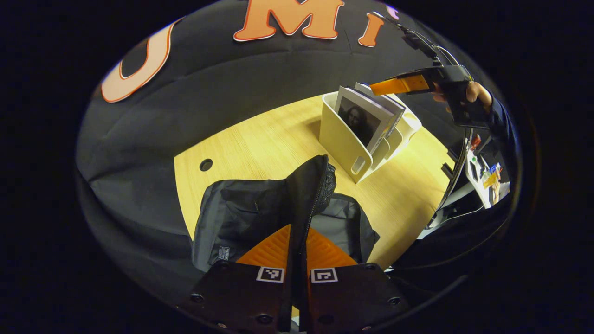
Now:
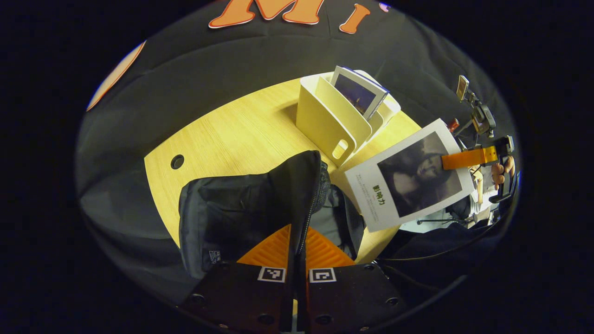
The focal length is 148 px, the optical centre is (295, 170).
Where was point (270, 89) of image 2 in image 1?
[297, 105]
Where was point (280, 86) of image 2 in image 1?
[306, 102]
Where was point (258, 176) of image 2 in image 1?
[276, 182]
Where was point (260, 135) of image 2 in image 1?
[285, 147]
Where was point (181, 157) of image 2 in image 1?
[210, 160]
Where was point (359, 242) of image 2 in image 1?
[366, 256]
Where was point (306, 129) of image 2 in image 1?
[327, 144]
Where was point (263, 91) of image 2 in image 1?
[290, 106]
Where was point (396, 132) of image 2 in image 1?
[419, 152]
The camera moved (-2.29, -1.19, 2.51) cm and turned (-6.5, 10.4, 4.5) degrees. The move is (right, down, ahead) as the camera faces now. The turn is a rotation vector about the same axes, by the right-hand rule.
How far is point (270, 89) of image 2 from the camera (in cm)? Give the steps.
In image 1: (297, 105)
Lens distortion: too large to triangulate
Estimated depth ≈ 56.7 cm
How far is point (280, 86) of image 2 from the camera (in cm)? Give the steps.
In image 1: (306, 102)
Lens distortion: too large to triangulate
Estimated depth ≈ 58.5 cm
